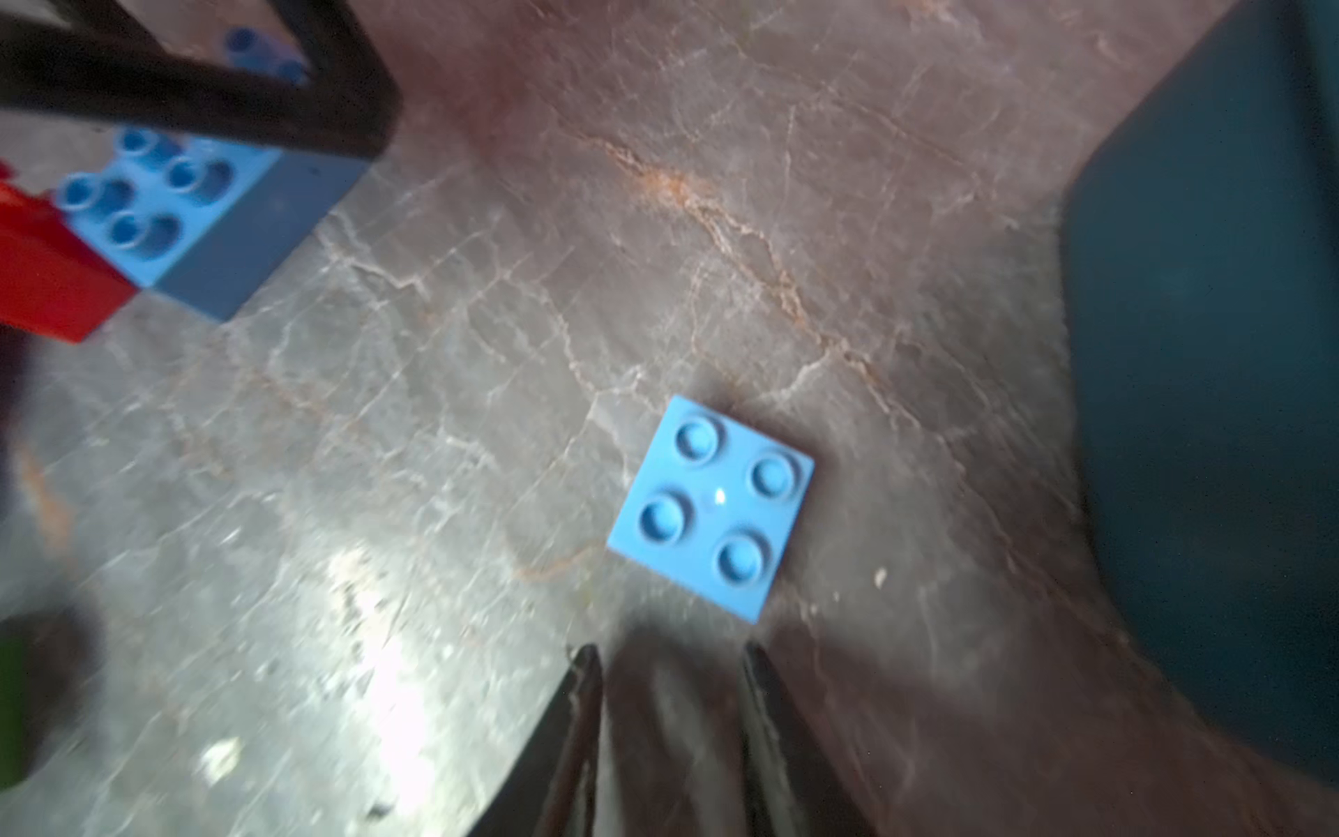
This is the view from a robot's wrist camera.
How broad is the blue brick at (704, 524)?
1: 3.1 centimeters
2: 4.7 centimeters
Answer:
1
